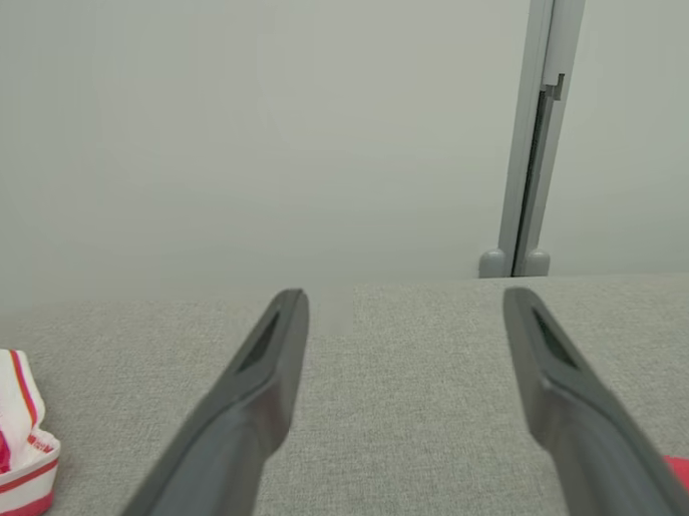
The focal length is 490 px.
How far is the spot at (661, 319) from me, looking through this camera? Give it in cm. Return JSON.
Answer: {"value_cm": 35}
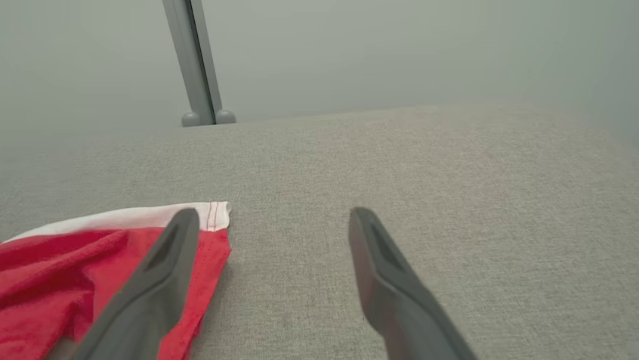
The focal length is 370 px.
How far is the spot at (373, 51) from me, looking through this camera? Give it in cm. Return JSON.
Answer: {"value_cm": 72}
